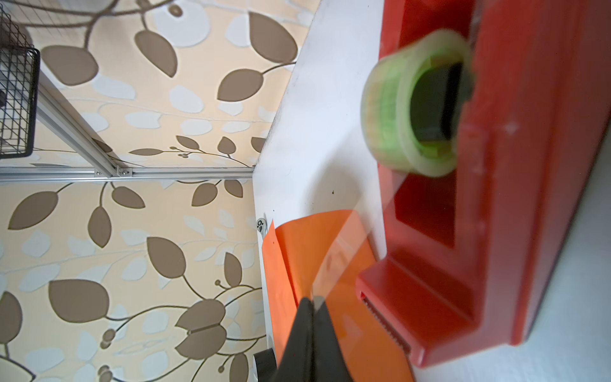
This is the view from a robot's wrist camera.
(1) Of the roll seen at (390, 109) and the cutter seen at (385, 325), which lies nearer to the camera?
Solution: The roll.
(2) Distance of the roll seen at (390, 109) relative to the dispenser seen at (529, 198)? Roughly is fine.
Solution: I get 5 cm.
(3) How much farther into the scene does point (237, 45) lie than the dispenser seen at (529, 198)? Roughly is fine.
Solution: I'd say 29 cm.
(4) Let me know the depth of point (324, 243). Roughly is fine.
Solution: About 18 cm from the camera.
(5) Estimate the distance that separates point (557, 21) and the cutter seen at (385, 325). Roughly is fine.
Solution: roughly 11 cm
